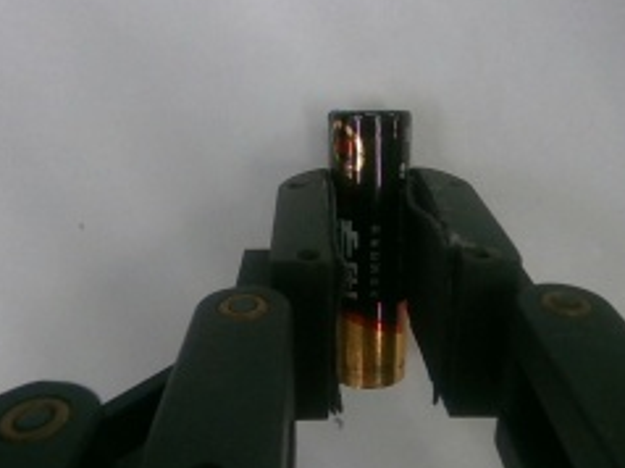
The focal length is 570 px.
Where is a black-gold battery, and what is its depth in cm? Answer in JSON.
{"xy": [368, 132], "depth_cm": 8.2}
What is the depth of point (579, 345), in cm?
6.4
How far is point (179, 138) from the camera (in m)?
0.109
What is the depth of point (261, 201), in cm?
11.0
